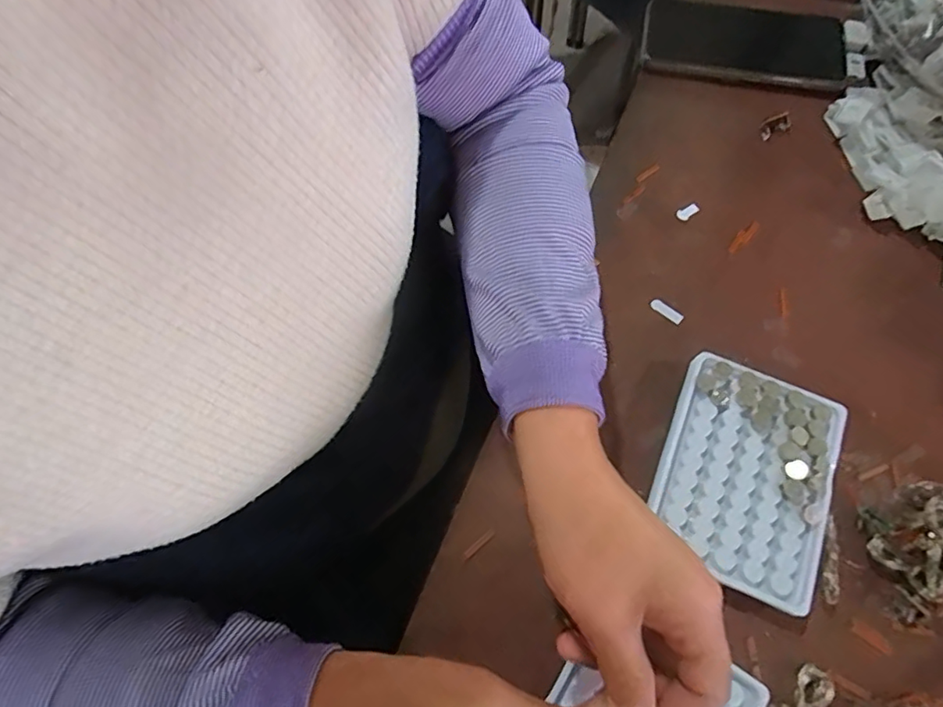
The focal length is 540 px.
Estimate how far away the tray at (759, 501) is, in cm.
33.0
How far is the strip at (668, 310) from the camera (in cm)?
38.2
